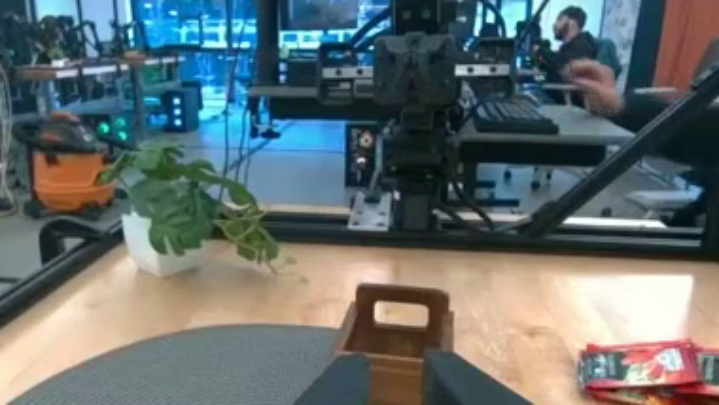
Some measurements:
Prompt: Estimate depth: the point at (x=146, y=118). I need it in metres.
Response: About 4.178 m.

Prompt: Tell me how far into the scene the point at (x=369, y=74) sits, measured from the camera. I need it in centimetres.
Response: It's 59.3 cm away.

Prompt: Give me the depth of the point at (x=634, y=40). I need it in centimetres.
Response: About 349.3 cm.

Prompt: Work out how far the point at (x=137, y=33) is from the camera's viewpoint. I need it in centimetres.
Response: The camera is 420.1 cm from the point at (x=137, y=33).

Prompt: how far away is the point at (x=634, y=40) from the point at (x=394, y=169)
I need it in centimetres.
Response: About 321.1 cm apart.

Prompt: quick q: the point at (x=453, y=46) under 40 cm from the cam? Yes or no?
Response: No

